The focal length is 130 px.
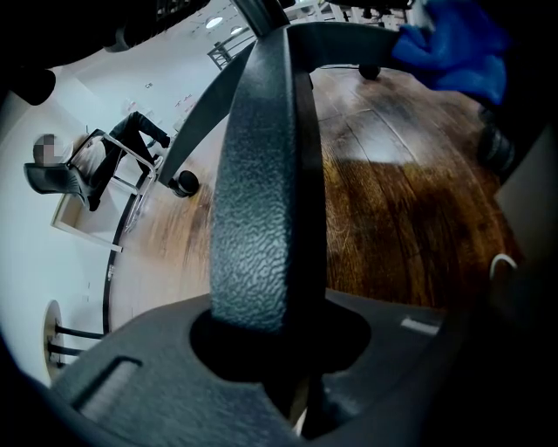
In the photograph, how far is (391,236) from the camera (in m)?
0.10

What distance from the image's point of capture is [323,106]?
0.23 meters

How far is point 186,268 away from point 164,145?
4.332 feet

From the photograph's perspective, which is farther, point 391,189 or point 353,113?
point 353,113

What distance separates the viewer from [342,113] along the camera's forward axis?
198mm

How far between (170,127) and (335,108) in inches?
146.49

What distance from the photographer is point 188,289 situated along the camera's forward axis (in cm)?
18.9

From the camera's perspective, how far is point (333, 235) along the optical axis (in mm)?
131

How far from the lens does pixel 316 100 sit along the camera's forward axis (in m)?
0.25

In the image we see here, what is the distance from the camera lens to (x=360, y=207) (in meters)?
0.13

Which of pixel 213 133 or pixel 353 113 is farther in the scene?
pixel 213 133

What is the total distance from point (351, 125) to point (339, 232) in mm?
191

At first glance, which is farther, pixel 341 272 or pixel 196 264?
pixel 196 264

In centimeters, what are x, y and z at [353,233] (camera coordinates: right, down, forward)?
(7.8, 1.4, 12.3)

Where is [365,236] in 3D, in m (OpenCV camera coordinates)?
(0.089, 0.016, 0.116)

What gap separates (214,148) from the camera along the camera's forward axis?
0.37 meters

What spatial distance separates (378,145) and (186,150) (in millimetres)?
319
